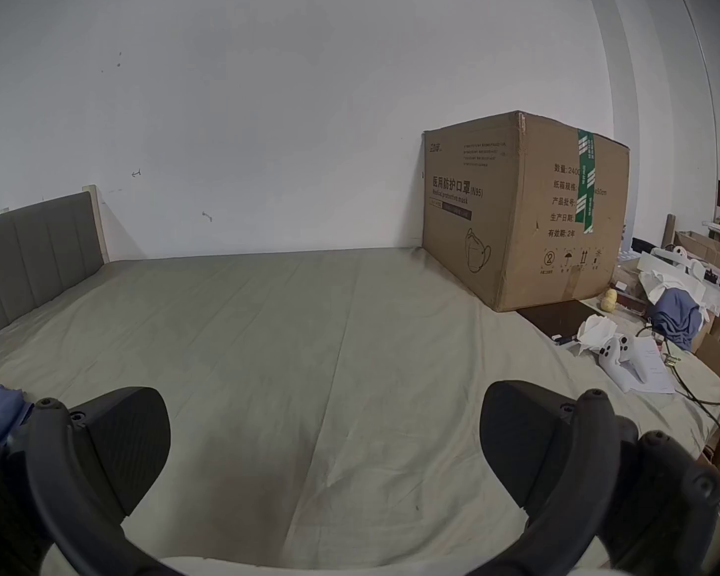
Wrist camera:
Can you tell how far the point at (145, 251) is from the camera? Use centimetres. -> Around 103.0 cm.
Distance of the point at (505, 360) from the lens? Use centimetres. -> Around 51.0 cm.
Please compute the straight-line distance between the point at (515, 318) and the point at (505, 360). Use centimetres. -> Around 18.9 cm.
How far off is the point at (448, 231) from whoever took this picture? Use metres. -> Around 0.959 m.
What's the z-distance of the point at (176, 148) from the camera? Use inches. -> Around 34.8 in.
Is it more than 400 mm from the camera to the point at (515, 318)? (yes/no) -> Yes.
